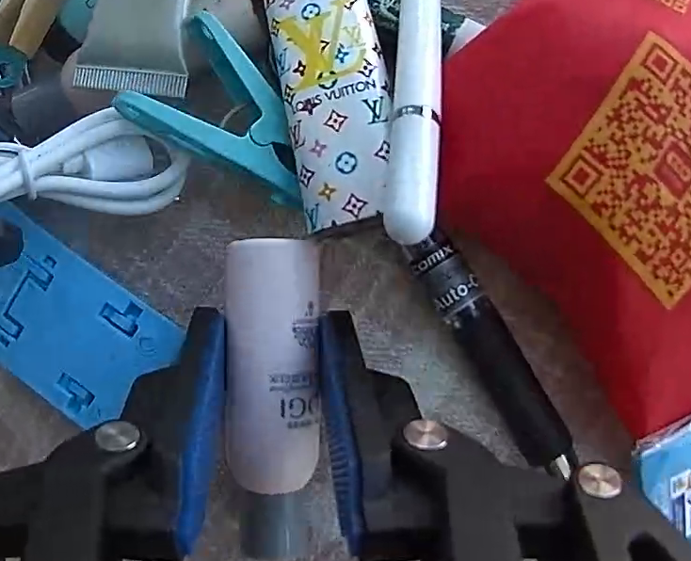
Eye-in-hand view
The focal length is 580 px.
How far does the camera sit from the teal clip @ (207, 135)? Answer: 11.6 centimeters
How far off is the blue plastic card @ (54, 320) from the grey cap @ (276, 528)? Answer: 7.2 centimeters
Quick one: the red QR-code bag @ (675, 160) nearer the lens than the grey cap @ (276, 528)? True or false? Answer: true
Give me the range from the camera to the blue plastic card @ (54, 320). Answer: 12.8 centimeters
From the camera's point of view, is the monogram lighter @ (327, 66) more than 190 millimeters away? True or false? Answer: false
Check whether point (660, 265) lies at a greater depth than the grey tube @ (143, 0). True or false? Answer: false
